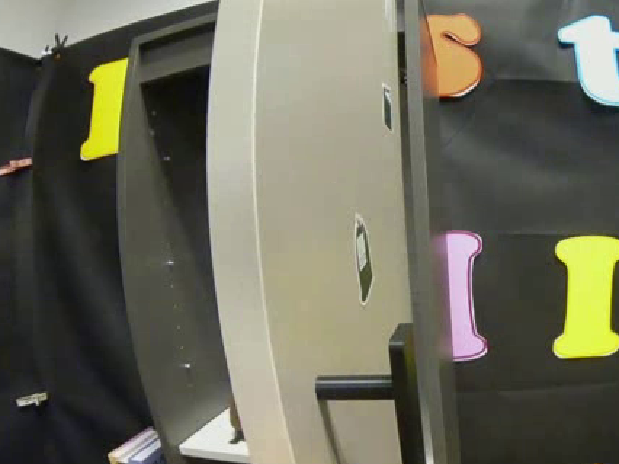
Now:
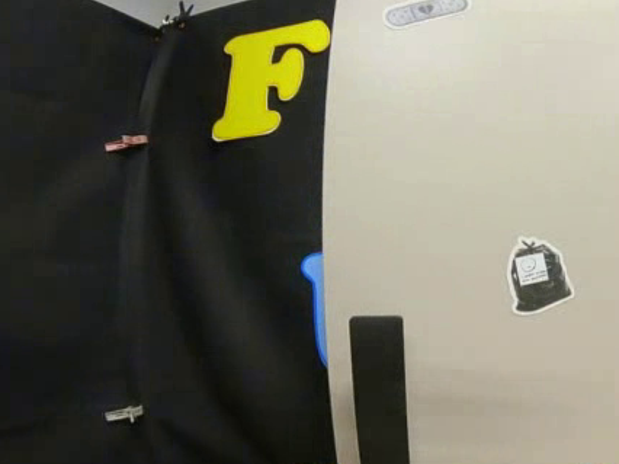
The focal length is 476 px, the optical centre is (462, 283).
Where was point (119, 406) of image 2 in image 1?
[27, 393]
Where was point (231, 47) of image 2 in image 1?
[94, 75]
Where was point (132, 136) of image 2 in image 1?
[19, 159]
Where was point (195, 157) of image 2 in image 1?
[69, 175]
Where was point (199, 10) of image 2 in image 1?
[73, 41]
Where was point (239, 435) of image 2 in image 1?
[125, 412]
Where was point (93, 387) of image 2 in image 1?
[6, 378]
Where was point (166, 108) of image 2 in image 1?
[45, 132]
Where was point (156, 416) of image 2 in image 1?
[57, 400]
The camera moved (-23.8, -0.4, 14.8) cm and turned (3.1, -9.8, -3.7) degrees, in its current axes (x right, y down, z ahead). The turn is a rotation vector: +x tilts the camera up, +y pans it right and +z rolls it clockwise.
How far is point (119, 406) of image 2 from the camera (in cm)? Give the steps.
Same point in image 1: (27, 393)
Lens distortion: too large to triangulate
Depth ≈ 87.5 cm
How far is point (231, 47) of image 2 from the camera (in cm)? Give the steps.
Same point in image 1: (94, 75)
Lens distortion: too large to triangulate
Depth ≈ 96.0 cm
